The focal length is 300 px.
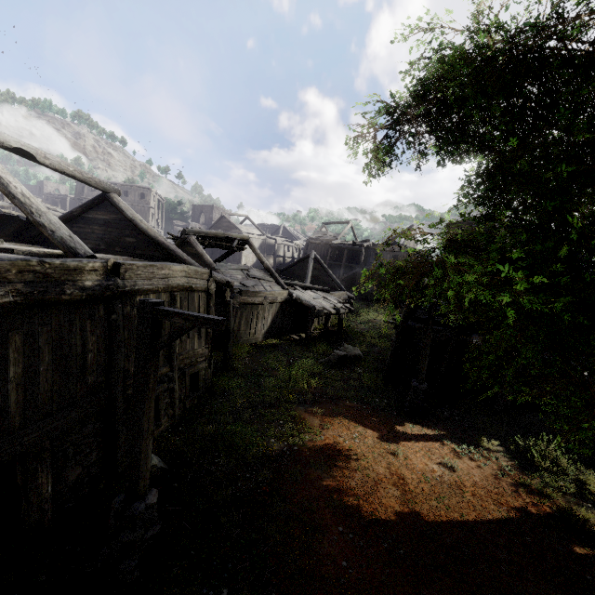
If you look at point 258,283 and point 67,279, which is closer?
point 67,279

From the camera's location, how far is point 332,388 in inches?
535

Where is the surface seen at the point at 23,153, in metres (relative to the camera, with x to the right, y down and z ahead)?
(-8.17, -4.28, 8.88)

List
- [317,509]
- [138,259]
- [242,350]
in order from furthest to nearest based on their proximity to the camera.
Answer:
1. [242,350]
2. [138,259]
3. [317,509]

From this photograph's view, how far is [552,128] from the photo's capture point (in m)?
3.94

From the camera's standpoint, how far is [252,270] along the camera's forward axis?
19.7m

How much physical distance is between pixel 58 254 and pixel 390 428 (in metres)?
11.4

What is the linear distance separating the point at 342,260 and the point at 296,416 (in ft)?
100

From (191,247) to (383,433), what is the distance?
48.9 ft

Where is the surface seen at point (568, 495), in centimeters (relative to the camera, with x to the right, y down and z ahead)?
(752, 551, 826)

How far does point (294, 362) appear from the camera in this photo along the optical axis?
1544 cm

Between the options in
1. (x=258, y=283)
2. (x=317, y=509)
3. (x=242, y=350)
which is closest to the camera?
(x=317, y=509)

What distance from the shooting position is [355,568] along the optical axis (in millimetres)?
5824

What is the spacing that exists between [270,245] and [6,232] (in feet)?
128

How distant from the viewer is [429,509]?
7.46 meters

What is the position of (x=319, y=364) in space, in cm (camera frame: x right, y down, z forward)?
(117, 362, 1598)

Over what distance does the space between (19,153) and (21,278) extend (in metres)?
6.73

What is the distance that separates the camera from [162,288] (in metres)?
8.39

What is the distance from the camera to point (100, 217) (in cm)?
1183

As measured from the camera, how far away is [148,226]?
1141cm

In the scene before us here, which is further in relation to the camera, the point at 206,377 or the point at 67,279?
the point at 206,377

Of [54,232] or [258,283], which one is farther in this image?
[258,283]

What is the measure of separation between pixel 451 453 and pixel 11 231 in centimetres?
1827
